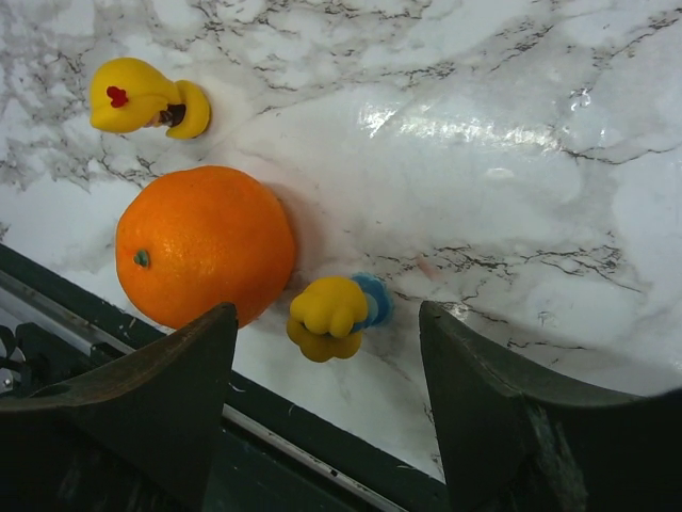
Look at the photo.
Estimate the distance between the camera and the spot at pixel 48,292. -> 332 mm
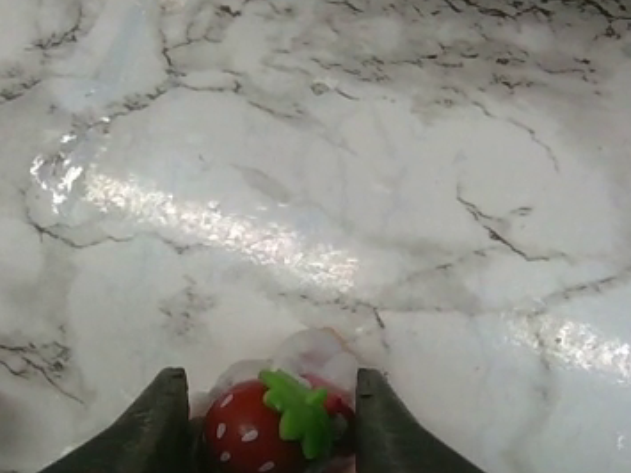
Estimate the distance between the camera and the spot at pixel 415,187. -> 194 mm
